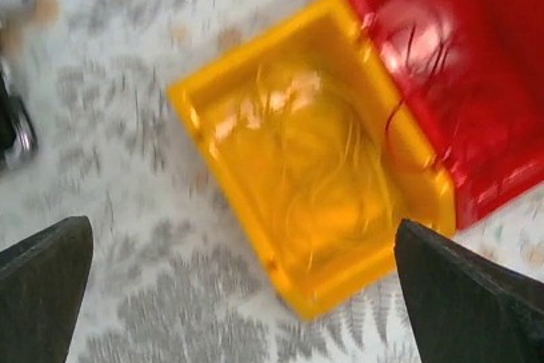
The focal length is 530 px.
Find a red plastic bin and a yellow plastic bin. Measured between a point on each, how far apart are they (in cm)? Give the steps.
Red plastic bin: pixel (512, 87), depth ~ 38.2 cm
Yellow plastic bin: pixel (295, 118), depth ~ 38.5 cm
Difference across the image ~ 16.1 cm
Depth difference = 38.5 - 38.2 = 0.3 cm
Total distance = sqrt(difference across the image**2 + depth difference**2) = sqrt(16.1**2 + 0.3**2) = 16.1 cm
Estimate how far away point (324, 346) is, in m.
0.390
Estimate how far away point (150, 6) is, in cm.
38.9
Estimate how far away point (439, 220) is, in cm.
33.2
